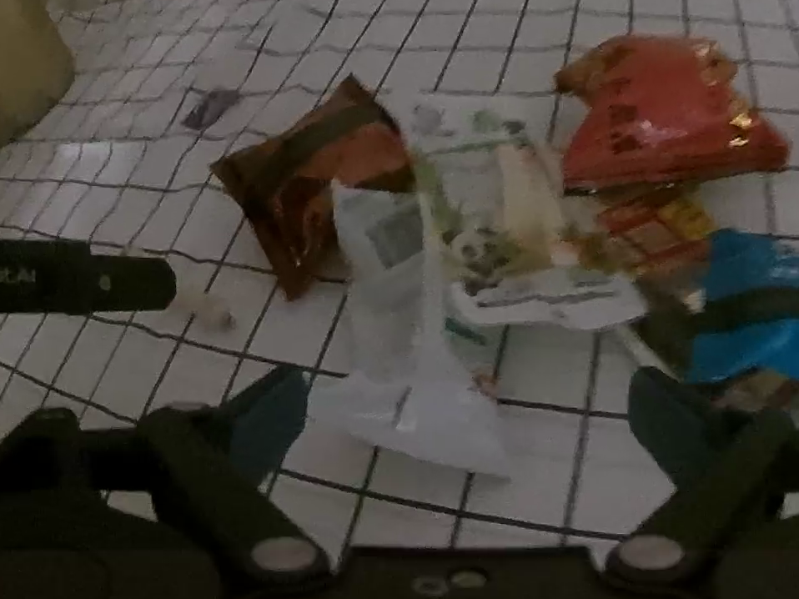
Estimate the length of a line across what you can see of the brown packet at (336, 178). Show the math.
True span ≈ 8.3 cm
Endpoints: (254, 231), (400, 137)
Span in pixels = √((400 - 254)² + (231 - 137)²) = 174 px
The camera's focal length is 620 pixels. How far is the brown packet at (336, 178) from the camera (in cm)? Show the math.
Distance from the camera = focal length × true span / span in pixels = 620 × 8.3 / 174 = 29.6 cm
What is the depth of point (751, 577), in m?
0.050
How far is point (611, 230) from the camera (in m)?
0.269
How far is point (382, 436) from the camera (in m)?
0.207
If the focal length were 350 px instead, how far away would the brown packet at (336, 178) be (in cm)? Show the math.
Distance from the camera = focal length × true span / span in pixels = 350 × 8.3 / 174 = 16.7 cm
